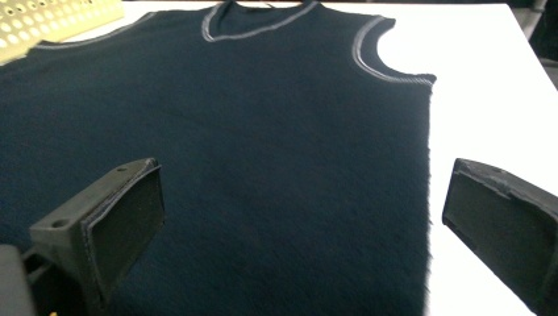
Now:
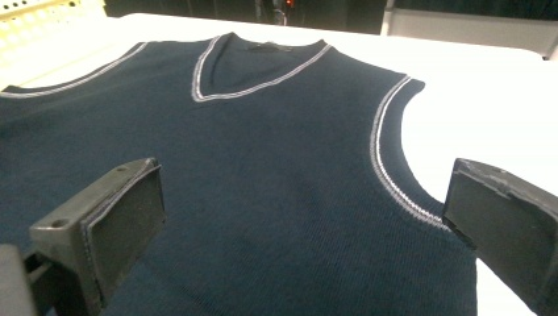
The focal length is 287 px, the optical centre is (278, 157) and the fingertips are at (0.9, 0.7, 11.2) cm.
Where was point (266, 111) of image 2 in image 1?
[267, 44]
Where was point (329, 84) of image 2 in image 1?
[317, 26]
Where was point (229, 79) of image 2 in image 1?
[233, 28]
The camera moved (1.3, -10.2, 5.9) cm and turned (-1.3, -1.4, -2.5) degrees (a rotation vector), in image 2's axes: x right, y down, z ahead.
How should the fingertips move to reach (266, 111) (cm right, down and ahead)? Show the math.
Same point in image 1: (267, 44)
Lens distortion: small
Corrected for the turn = (267, 44) rotated by (1.3, 1.4, 2.5) degrees = (279, 36)
Disparity in y = 36 − 111 = -75 px
Pixels from centre = 36 − 157 = -121 px
Depth = (focal length × move down − pixels from centre × move ahead) / disparity = (287 × (-10.2) − (-121) × 5.9) / (-75) = (-2927.4 − (-713.9)) / (-75) = -2213.5 / (-75) = 29.5 cm
Right of the camera = (x − centre x) × depth / focal length = (266 − 278) × 29.5 / 287 = -1.2 cm
Down from the camera = (y − centre y) × depth / focal length = (111 − 157) × 29.5 / 287 = -4.7 cm
Offset = (right, down, depth) − fingertips = (-1.2, -4.7, 29.5) − (0.9, 0.7, 11.2) = (-2.1, -5.4, 18.3) cm
Between the fingers? no
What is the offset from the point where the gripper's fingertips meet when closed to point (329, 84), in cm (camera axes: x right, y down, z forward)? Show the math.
Same point in image 1: (317, 26)
Lens distortion: small
Corrected for the turn = (317, 26) rotated by (1.3, 1.4, 2.5) degrees = (331, 20)
Disparity in y = 20 − 84 = -64 px
Pixels from centre = 20 − 157 = -137 px
Depth = (focal length × move down − pixels from centre × move ahead) / disparity = (287 × (-10.2) − (-137) × 5.9) / (-64) = (-2927.4 − (-808.3)) / (-64) = -2119.1 / (-64) = 33.1 cm
Right of the camera = (x − centre x) × depth / focal length = (329 − 278) × 33.1 / 287 = 5.9 cm
Down from the camera = (y − centre y) × depth / focal length = (84 − 157) × 33.1 / 287 = -8.4 cm
Offset = (right, down, depth) − fingertips = (5.9, -8.4, 33.1) − (0.9, 0.7, 11.2) = (5.0, -9.1, 21.9) cm
Between the fingers? no
